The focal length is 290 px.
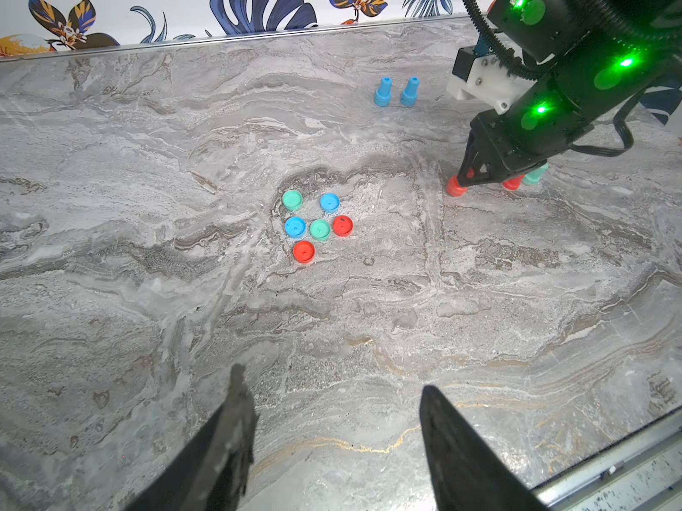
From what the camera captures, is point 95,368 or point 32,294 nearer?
point 95,368

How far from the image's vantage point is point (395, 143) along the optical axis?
1.457ft

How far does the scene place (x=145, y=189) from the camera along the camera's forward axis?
36.7cm

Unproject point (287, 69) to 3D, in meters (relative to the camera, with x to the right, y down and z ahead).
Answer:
(-0.094, -0.309, 0.491)

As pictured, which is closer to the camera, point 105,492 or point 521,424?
point 105,492

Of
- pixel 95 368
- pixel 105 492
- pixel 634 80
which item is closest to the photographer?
pixel 634 80

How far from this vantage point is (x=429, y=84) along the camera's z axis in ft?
1.676

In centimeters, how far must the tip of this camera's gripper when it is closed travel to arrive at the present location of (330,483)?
22.6

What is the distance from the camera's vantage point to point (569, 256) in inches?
15.41

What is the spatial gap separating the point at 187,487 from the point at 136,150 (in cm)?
45.5

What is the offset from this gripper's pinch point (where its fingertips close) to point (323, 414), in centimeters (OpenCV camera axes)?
(-1.6, 10.0, 19.2)

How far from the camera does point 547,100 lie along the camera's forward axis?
24.9 centimetres

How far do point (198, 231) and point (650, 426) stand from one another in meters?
0.544

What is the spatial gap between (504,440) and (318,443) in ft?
0.610

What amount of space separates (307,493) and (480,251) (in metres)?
0.318

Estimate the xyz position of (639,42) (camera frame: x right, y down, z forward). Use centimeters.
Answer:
(20.2, -13.5, 19.0)

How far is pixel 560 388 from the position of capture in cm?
32.3

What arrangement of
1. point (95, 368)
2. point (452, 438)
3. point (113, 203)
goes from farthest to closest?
point (113, 203) → point (95, 368) → point (452, 438)

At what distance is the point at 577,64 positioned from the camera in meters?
0.218

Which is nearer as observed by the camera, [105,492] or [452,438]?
[452,438]

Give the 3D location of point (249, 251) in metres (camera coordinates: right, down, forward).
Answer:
(-0.111, -0.006, 0.348)

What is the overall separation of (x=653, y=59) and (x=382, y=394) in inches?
12.99

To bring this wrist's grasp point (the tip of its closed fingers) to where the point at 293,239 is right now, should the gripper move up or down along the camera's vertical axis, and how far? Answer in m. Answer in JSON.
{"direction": "up", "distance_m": 0.065}

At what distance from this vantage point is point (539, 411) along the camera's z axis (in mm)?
312

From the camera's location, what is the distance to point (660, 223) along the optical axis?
429 mm

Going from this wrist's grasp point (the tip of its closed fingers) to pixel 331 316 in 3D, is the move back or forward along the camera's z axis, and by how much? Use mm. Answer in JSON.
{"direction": "forward", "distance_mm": 230}

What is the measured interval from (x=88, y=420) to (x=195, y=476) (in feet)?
0.990
